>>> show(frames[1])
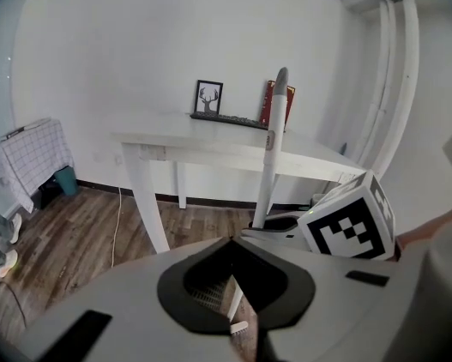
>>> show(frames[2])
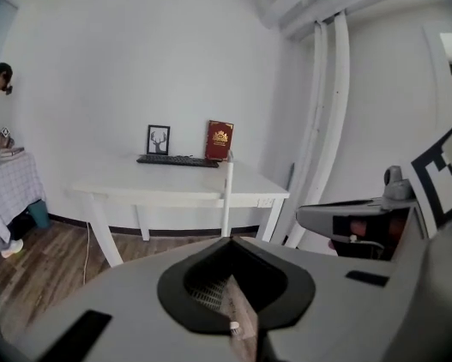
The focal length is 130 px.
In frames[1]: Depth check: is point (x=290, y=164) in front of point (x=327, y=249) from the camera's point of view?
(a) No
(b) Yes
a
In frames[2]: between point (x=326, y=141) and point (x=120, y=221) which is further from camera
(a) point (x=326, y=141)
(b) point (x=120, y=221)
b
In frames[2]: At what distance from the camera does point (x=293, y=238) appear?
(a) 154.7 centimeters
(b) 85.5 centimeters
b
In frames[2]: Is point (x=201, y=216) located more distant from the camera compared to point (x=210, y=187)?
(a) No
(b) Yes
b
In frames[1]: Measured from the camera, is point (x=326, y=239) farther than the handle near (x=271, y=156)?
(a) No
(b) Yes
a
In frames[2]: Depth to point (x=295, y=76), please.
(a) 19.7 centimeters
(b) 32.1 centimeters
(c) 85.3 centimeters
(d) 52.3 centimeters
c
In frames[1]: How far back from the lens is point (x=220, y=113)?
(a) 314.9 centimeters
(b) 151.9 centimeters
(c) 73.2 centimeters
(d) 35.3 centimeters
c
